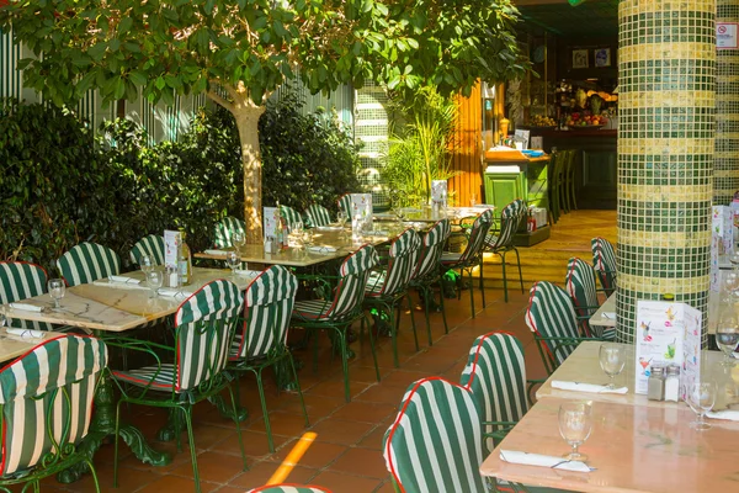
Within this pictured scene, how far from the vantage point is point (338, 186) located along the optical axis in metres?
10.8

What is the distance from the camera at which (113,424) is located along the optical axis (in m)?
5.17

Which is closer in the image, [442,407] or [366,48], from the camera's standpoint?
[442,407]

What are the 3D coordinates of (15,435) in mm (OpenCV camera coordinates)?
(-1337, 714, 3557)

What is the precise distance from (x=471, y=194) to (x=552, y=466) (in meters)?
9.90

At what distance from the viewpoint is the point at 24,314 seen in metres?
5.00

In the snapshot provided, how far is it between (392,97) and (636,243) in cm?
783

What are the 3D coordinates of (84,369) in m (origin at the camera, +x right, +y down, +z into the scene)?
(-1.15, 0.49, 3.80)

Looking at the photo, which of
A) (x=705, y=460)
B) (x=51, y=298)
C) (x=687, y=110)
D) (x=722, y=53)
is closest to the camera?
(x=705, y=460)

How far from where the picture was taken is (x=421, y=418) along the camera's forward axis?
2895mm

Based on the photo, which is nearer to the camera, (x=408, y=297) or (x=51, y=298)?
(x=51, y=298)

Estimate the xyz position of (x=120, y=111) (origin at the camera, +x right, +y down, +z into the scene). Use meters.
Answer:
(-2.08, -1.12, 7.84)

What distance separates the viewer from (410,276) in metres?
7.54

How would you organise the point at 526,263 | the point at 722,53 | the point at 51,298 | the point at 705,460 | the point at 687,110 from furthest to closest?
the point at 526,263
the point at 722,53
the point at 51,298
the point at 687,110
the point at 705,460

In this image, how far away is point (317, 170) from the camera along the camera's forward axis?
10.4m

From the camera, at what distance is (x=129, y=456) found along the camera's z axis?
528cm

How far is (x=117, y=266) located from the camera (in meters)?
6.61

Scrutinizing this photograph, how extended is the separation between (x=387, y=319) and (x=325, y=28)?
8.62 feet

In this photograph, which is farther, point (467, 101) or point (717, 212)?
point (467, 101)

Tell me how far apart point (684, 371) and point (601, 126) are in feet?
43.3

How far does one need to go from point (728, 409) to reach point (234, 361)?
2.93 m

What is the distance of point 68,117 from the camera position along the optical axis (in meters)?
6.92

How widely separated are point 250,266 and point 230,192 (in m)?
1.97
